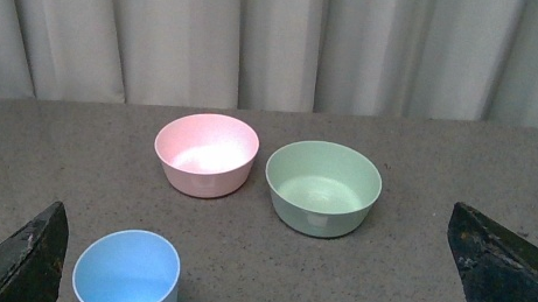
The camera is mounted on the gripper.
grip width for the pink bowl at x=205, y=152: 113 millimetres
